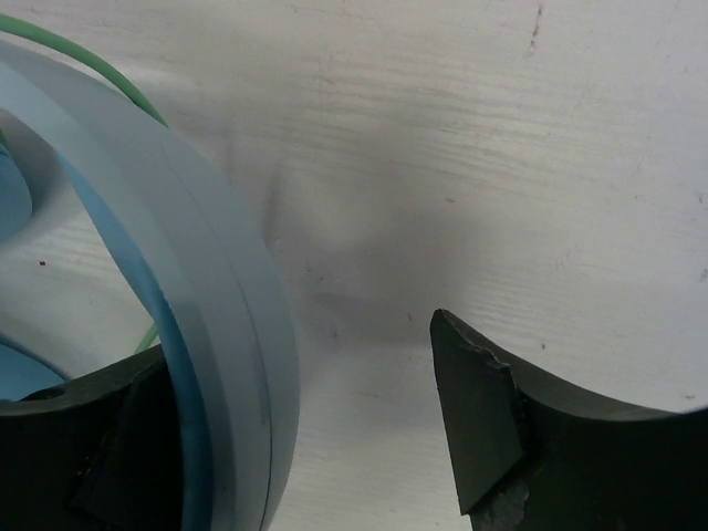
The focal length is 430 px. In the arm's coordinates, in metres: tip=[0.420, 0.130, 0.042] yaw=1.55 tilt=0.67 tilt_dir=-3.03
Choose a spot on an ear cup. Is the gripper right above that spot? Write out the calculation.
Ear cup: pixel (16, 201)
Where the gripper would land: (343, 302)
Gap right in the image ≈ -0.126 m
Gap up in the image ≈ 0.037 m
Image right, in the arm's axes = (cos(yaw), sin(yaw)) = (cos(1.55), sin(1.55)) = (0.021, 1.000)
Image up, in the arm's axes = (-sin(yaw), cos(yaw)) = (-1.000, 0.021)
Move = gap right · image right + gap up · image up = -0.126 · (0.021, 1.000) + 0.037 · (-1.000, 0.021) = (-0.040, -0.125) m
Target = tip + move = (0.420, 0.130) + (-0.040, -0.125) = (0.380, 0.005) m
Distance to move = √((-0.040)² + (-0.125)²) = 0.131 m
Lined up (within 0.02 m)? 0.131 ≥ 0.02, so no
